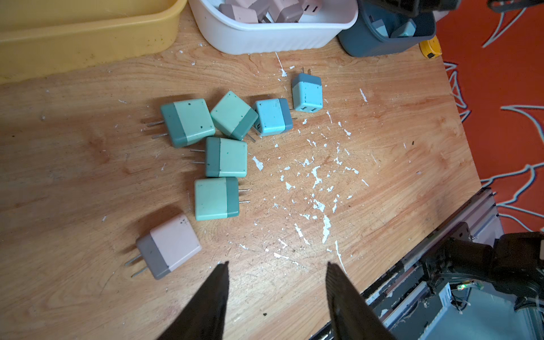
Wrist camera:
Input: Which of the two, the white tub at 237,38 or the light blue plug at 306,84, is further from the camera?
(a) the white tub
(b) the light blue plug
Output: b
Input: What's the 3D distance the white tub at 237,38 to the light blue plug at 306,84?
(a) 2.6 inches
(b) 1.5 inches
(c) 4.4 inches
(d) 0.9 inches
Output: c
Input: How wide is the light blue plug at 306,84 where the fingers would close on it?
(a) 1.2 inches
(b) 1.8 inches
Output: b
